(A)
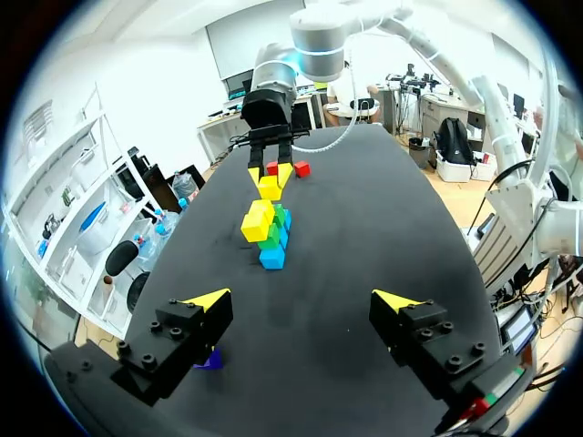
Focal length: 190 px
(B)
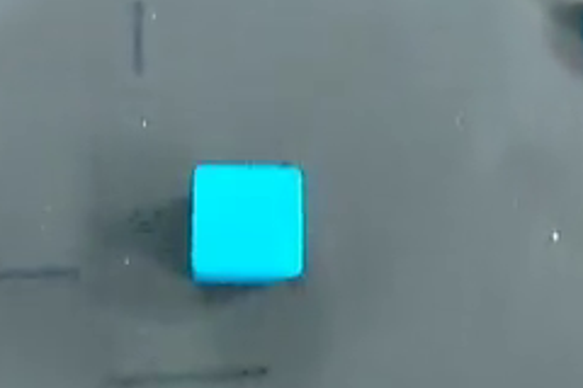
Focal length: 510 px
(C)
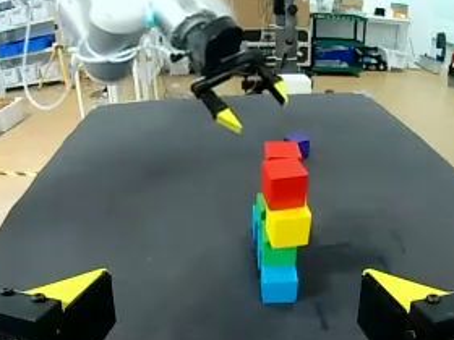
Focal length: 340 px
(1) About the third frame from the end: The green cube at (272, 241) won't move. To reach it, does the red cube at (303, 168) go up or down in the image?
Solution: down
